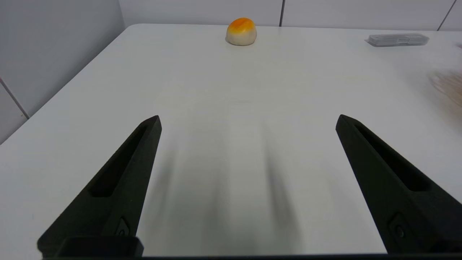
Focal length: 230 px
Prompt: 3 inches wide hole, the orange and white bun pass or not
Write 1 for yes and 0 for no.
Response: 1

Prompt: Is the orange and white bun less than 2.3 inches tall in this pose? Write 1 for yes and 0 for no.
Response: 1

